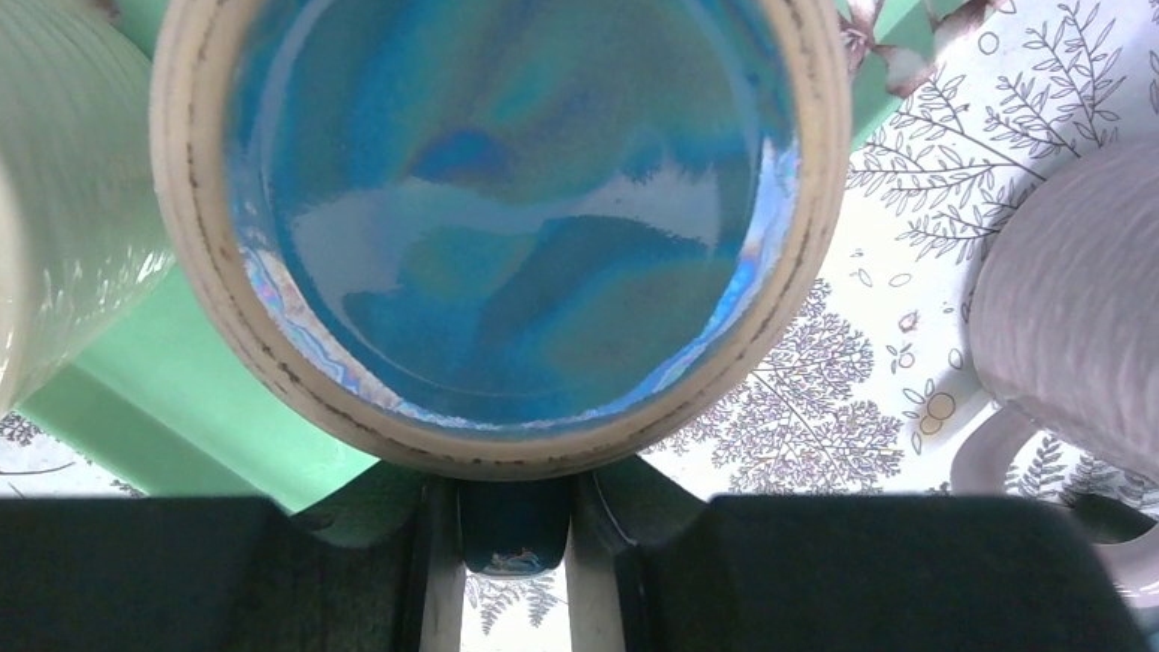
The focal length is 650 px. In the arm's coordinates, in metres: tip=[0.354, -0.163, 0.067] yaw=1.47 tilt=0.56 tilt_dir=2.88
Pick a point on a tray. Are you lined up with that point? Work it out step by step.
Tray: pixel (159, 406)
Spot straight below the gripper: (520, 395)
Offset right in the image ~ -0.108 m
Offset up in the image ~ -0.026 m
Image right, in the arm's axes = (cos(yaw), sin(yaw)) = (cos(1.47), sin(1.47)) = (0.101, 0.995)
Image up, in the arm's axes = (-sin(yaw), cos(yaw)) = (-0.995, 0.101)
Move = offset right * image right + offset up * image up = -0.108 * (0.101, 0.995) + (-0.026) * (-0.995, 0.101) = (0.015, -0.110) m
Goal = tip + move = (0.354, -0.163) + (0.015, -0.110) = (0.369, -0.273) m
Distance to move = sqrt(0.015**2 + (-0.110)**2) = 0.111 m
Lined up (within 0.02 m)? 0.111 >= 0.02, so no
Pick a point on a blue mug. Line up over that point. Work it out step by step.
Blue mug: pixel (501, 144)
Spot straight below the gripper: (520, 395)
Offset right in the image ~ -0.007 m
Offset up in the image ~ 0.061 m
Image right, in the arm's axes = (cos(yaw), sin(yaw)) = (cos(1.47), sin(1.47)) = (0.101, 0.995)
Image up, in the arm's axes = (-sin(yaw), cos(yaw)) = (-0.995, 0.101)
Move = offset right * image right + offset up * image up = -0.007 * (0.101, 0.995) + 0.061 * (-0.995, 0.101) = (-0.061, -0.001) m
Goal = tip + move = (0.354, -0.163) + (-0.061, -0.001) = (0.293, -0.164) m
Distance to move = sqrt((-0.061)**2 + (-0.001)**2) = 0.061 m
Already lined up (within 0.02 m)? 0.061 >= 0.02, so no
